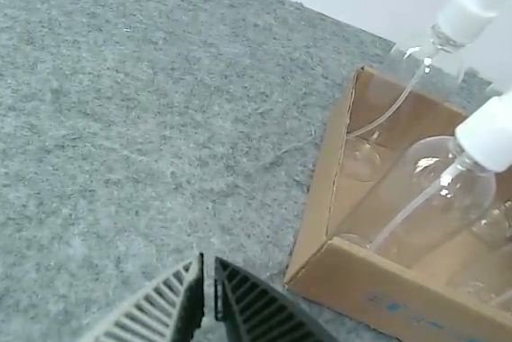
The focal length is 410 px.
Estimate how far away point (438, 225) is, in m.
0.177
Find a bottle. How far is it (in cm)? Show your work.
Location: (439, 185)
Endpoints: (426, 138), (490, 203)
Apparent size = √((490 − 426)² + (203 − 138)²) = 91 px
Actual size ≈ 3.7 cm
Depth = focal length × actual size / apparent size = 410 × 3.7 / 91 = 16.7 cm
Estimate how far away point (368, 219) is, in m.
0.201
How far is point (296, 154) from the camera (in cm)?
28.8
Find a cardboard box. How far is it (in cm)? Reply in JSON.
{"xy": [411, 305], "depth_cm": 19.4}
